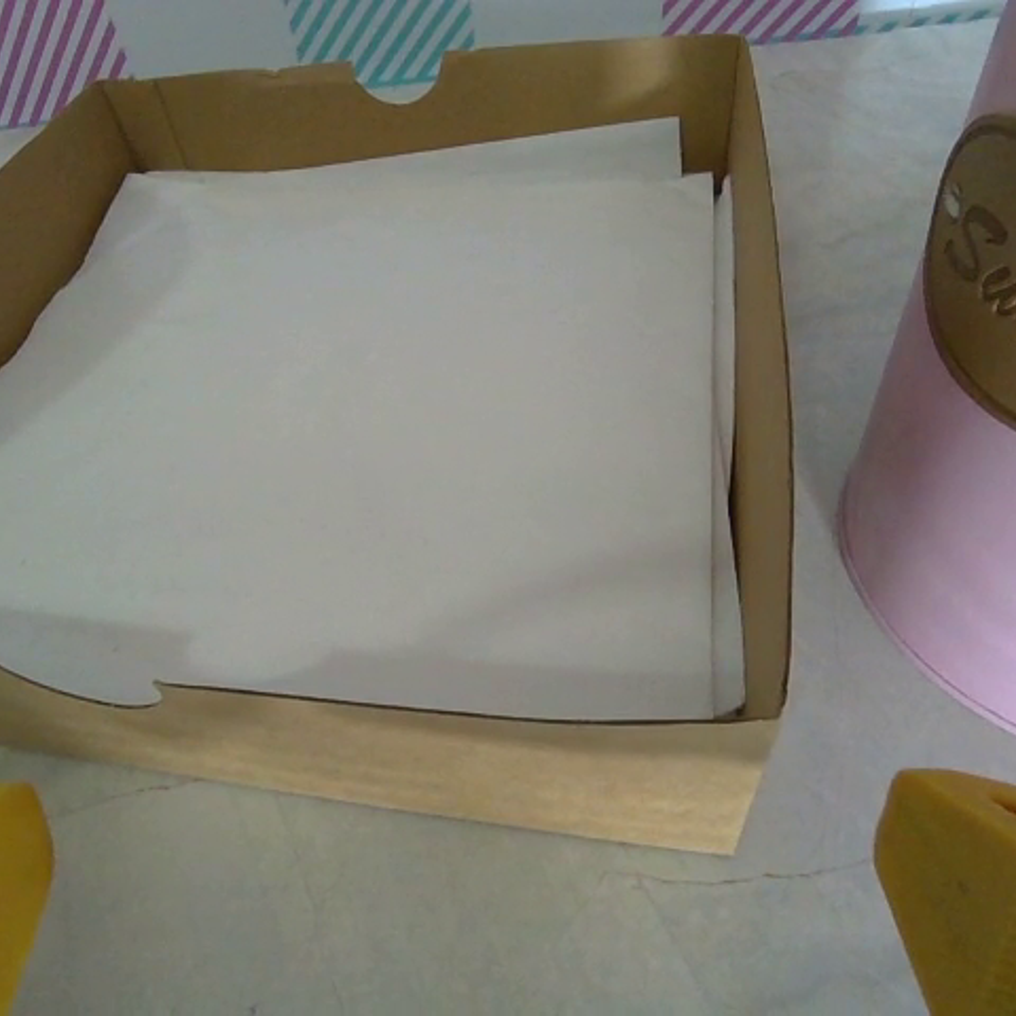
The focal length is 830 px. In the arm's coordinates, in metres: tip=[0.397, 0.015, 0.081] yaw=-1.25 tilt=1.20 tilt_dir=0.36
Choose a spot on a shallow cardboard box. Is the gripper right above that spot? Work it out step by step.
Shallow cardboard box: at (418, 741)
Spot straight below the gripper: (508, 977)
Offset right in the picture ≈ -0.009 m
Offset up in the picture ≈ 0.023 m
Picture right, in the arm's axes = (cos(yaw), sin(yaw)) = (cos(-1.25), sin(-1.25)) = (0.315, -0.949)
Picture up, in the arm's axes = (-sin(yaw), cos(yaw)) = (0.949, 0.315)
Move = offset right × picture right + offset up × picture up = -0.009 × (0.315, -0.949) + 0.023 × (0.949, 0.315) = (0.019, 0.016) m
Target = tip + move = (0.397, 0.015) + (0.019, 0.016) = (0.416, 0.031) m
Distance to move = √(0.019² + 0.016²) = 0.025 m
Lined up (within 0.02 m)? 0.025 ≥ 0.02, so no
